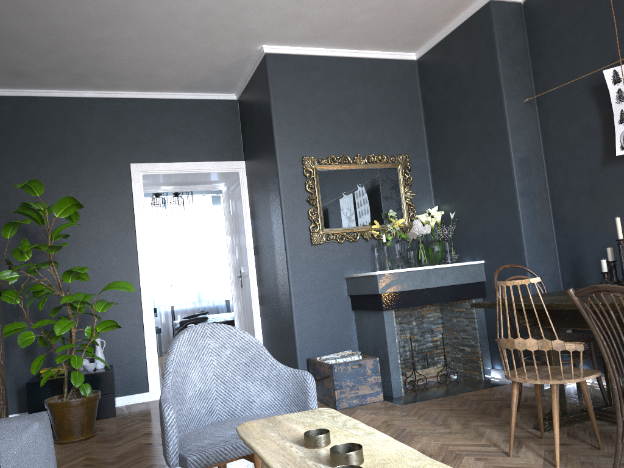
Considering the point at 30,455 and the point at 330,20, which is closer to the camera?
the point at 30,455

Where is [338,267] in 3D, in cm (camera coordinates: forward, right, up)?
(468, 23, -22)

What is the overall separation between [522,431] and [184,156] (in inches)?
157

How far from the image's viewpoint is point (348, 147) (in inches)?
190

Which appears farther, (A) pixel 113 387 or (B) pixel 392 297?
(A) pixel 113 387

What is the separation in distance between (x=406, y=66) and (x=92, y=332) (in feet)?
11.9

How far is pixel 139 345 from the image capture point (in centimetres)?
514

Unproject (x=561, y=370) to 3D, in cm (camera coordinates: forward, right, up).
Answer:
(246, 114, -58)

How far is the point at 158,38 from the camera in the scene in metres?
4.31

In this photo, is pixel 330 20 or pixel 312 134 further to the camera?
pixel 312 134

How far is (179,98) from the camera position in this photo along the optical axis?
551 cm

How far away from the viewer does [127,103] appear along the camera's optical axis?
5333 millimetres

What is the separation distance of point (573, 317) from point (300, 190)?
2511 mm

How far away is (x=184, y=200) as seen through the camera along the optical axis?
390 inches

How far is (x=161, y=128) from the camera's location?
542cm

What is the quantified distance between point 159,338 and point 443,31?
6.59 m

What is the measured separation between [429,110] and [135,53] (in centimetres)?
265

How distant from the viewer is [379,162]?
4882mm

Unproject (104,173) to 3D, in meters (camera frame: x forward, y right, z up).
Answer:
(5.19, -1.99, 0.67)

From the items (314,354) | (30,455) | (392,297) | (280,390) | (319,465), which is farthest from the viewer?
(314,354)

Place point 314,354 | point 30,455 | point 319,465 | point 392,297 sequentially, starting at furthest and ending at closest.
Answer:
point 314,354 > point 392,297 > point 30,455 > point 319,465

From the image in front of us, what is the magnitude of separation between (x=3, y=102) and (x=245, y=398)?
4.16 m

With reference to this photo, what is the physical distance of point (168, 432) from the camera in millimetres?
1862
